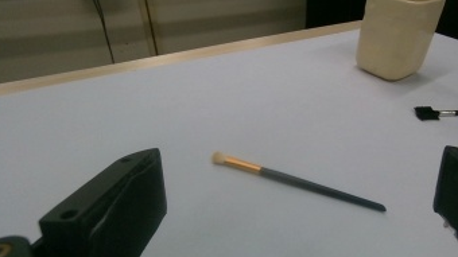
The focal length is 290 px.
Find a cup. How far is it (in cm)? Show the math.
Position in the image: (402, 14)
Edges: (361, 25), (430, 41)
Size in the image = sqrt((430 - 361)^2 + (41 - 25)^2) = 71 px
True size: about 9.8 cm
Depth = focal length * true size / size in the image = 290 * 9.8 / 71 = 40.0 cm
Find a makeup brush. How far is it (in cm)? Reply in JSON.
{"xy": [221, 159], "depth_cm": 27.6}
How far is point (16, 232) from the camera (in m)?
0.211
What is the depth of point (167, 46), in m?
1.517
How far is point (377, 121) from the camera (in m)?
0.343
